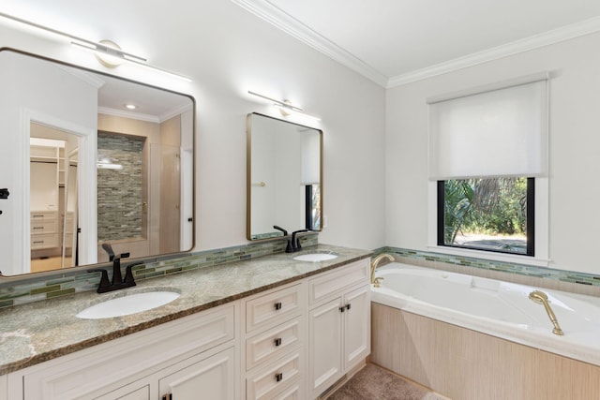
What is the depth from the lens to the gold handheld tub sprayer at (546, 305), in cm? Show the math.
Edges: (533, 290), (563, 334)
Physical size across the line of sight ~ 32.3 cm
Size in pixels = sqrt((563 - 533)**2 + (334 - 290)**2) = 53 px
Focal length ~ 290 px
Distance = focal length * physical size / size in pixels = 290 * 32.3 / 53 = 176.7 cm
